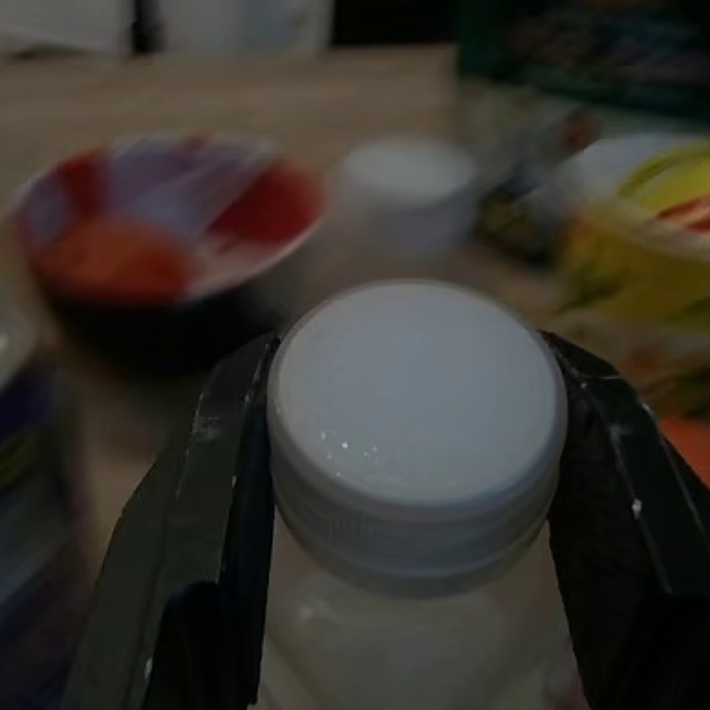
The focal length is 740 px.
Set the gripper width for the white cap @ 416,407: how wide is it?
a) 0.019 metres
b) 0.032 metres
b
Looking at this photo, what's the depth of the white cap @ 416,407?
a) 0.432 metres
b) 0.144 metres
c) 0.083 metres
d) 0.249 metres
c
